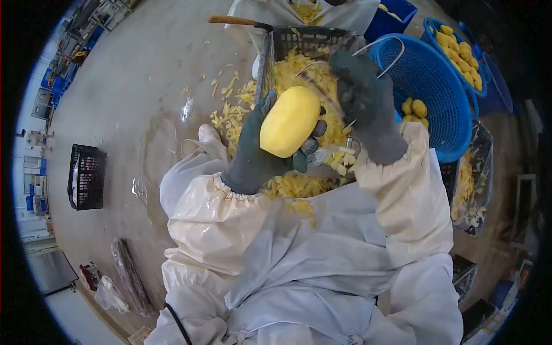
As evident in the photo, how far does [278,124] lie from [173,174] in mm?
238

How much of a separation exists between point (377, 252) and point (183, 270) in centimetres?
36.3

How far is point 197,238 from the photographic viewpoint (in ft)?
0.765

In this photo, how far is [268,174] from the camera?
10.01 inches

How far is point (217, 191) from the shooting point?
235 millimetres

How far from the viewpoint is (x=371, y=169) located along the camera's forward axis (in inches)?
8.77

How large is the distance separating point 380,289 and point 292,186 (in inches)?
19.52

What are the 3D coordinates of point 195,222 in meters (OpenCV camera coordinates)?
(-0.127, 0.071, 0.233)

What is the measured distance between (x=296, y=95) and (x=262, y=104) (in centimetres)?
4.7

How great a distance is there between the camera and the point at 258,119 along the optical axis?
0.736ft

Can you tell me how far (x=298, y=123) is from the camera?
0.672ft

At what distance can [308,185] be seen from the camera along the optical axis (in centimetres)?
69.8

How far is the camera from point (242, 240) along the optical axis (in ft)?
0.884

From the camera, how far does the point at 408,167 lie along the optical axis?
16.2 cm

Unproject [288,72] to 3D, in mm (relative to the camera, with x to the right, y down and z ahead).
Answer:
(29, -406, 617)

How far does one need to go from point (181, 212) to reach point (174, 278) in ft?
0.375

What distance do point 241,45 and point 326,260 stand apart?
1.041 metres

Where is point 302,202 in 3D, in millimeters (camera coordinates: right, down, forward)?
(72, 95, 578)
